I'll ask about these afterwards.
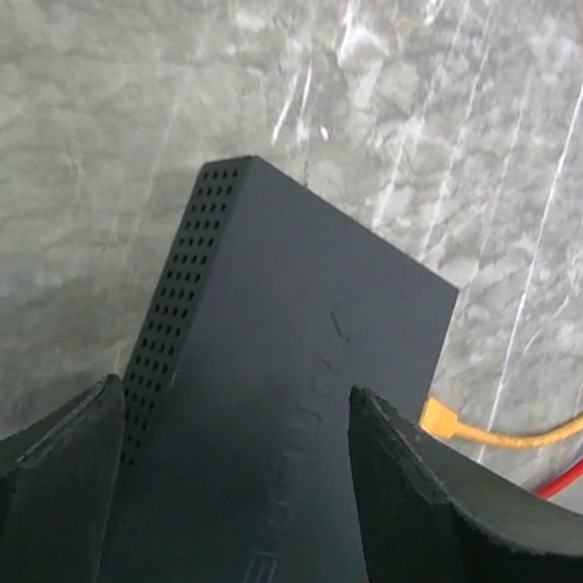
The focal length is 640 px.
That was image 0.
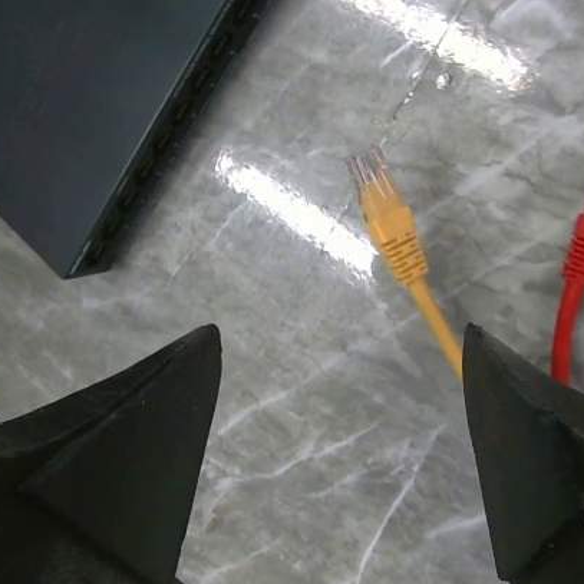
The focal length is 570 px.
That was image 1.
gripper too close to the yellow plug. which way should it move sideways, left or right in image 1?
Left
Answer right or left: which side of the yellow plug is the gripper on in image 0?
Left
